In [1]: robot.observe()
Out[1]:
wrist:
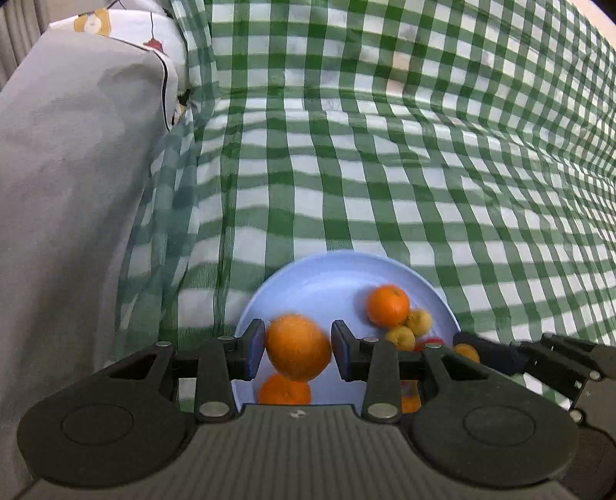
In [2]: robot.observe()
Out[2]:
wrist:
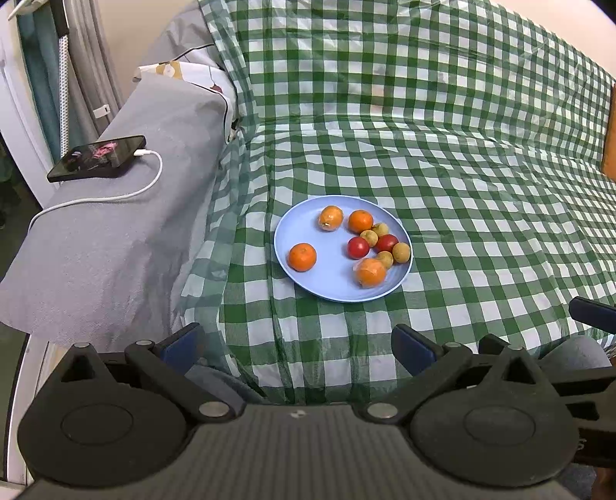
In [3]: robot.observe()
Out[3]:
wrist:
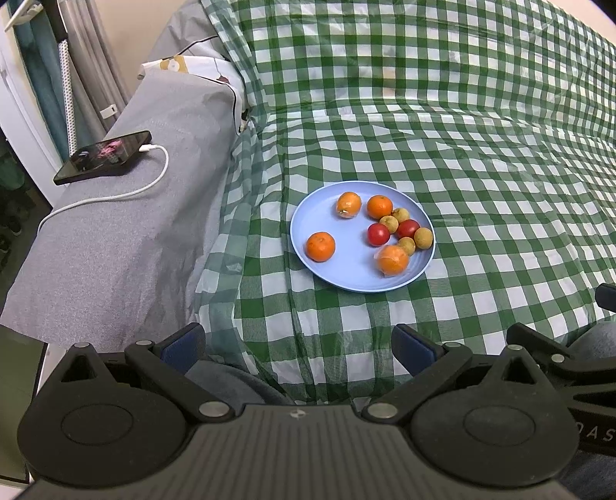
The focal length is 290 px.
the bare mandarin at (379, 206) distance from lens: 39cm.
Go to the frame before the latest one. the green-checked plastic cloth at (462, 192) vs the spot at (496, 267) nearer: The spot at (496, 267).
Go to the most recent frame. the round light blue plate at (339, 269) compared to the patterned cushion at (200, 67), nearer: The round light blue plate.
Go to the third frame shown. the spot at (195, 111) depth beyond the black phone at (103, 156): 11cm.
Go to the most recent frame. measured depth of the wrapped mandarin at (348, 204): 39cm.
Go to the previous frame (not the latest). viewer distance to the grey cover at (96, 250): 23cm.
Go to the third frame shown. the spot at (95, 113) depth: 61cm.
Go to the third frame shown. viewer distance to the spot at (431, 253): 34cm.
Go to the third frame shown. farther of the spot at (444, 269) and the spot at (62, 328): The spot at (444, 269).
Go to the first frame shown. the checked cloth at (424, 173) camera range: 35cm.
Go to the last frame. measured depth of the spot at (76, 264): 21cm.
